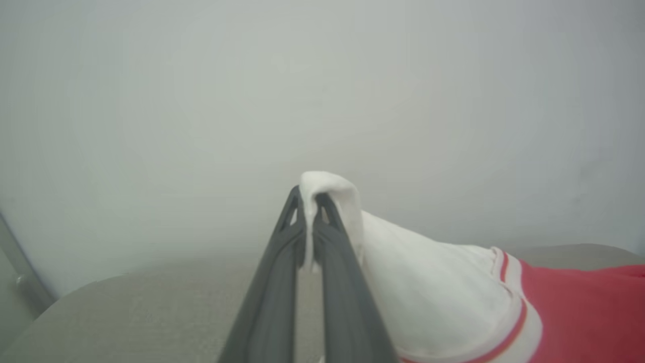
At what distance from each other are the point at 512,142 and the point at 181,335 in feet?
2.30

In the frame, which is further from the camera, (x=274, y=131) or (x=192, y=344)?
(x=274, y=131)

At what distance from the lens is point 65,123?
465 millimetres

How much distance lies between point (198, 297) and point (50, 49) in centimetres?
51.4

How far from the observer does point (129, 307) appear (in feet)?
1.10

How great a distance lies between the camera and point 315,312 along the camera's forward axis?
333 mm

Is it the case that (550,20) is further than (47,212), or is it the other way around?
(47,212)

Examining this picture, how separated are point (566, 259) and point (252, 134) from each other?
65.1 cm

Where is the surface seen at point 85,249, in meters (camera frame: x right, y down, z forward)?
(-0.568, 0.187, 0.571)

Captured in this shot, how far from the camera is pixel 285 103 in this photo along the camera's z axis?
1.576 ft

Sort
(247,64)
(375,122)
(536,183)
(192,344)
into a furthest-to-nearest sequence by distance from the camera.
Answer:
(536,183)
(375,122)
(247,64)
(192,344)

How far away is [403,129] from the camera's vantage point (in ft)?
1.69

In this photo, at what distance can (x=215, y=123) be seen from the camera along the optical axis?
1.590ft

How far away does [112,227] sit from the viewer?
21.82 inches

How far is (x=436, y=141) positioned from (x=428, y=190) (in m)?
0.12

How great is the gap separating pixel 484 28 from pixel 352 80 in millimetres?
271

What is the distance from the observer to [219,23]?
0.43m

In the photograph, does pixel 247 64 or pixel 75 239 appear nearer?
pixel 247 64

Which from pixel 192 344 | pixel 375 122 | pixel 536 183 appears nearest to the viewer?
pixel 192 344

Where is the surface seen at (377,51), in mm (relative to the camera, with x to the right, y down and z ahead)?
(104, -225, 461)

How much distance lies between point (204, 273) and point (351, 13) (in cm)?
51.7

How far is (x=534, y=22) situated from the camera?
0.46 metres

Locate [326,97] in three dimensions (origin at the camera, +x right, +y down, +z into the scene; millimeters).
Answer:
(9, -146, 481)
